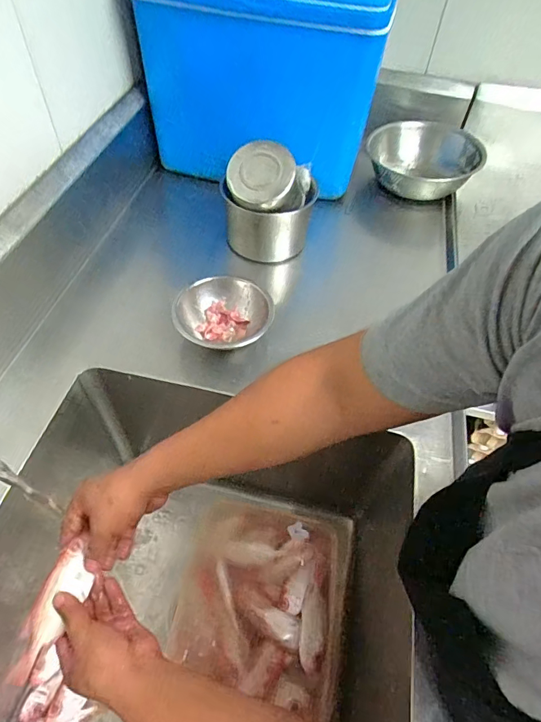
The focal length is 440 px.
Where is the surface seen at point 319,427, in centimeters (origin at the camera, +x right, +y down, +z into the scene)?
(4.6, 6.2, 40.7)

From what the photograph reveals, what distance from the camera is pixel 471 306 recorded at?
28.3 cm

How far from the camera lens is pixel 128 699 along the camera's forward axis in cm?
37.9

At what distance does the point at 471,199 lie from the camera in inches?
41.35

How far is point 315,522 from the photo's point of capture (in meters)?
0.802

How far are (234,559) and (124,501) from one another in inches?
16.69

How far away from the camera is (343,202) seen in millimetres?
958

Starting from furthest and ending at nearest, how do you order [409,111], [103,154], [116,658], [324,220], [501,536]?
[409,111] > [324,220] > [103,154] > [116,658] > [501,536]

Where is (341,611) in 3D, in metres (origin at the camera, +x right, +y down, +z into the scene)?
(0.120, 0.421, 0.736)

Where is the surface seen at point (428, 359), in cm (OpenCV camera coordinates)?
(11.3, -0.1, 31.2)

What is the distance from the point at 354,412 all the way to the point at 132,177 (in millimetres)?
704

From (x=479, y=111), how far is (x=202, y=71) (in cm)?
65.2

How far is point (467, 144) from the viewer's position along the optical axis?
982mm

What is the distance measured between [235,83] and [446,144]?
49.6cm

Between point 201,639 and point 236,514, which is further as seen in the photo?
point 236,514

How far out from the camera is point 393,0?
813 mm

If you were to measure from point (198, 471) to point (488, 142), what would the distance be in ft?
3.689

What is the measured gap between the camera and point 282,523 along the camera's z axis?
80.0 centimetres

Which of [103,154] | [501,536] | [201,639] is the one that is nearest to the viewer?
[501,536]

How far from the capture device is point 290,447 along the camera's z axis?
0.424 meters

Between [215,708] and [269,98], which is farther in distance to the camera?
[269,98]

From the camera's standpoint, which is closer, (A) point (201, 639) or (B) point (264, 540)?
(A) point (201, 639)

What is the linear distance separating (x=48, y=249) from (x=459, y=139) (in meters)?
0.895
